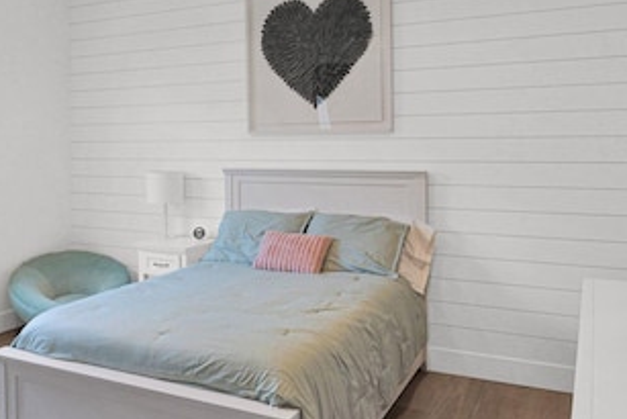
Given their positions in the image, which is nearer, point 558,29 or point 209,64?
point 558,29

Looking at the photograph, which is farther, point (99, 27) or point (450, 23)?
point (99, 27)

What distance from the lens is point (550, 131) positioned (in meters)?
3.46

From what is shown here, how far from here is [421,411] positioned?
331 cm

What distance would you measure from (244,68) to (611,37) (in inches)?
85.4

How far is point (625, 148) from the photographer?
11.0ft

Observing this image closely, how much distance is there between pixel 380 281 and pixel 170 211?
1878 millimetres

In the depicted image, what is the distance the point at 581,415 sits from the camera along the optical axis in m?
1.32

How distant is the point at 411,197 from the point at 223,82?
1513mm

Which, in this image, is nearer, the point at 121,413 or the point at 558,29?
the point at 121,413

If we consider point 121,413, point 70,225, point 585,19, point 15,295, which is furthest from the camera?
point 70,225

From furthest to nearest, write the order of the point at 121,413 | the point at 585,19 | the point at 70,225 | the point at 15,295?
the point at 70,225 > the point at 15,295 > the point at 585,19 > the point at 121,413

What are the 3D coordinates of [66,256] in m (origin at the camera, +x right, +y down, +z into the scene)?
(-1.90, 0.35, 4.64)

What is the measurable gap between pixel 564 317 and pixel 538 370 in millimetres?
332

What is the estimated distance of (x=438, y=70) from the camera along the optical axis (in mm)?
3662

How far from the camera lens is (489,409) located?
334 cm

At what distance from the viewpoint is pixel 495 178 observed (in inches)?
142

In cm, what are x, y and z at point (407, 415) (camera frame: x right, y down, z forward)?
(45, 101, 326)

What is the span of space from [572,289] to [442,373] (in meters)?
0.88

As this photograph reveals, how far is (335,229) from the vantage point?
144 inches

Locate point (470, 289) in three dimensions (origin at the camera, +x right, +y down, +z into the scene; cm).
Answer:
(88, 44, 371)

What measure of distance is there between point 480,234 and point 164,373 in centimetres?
208

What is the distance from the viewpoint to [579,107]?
11.1 feet
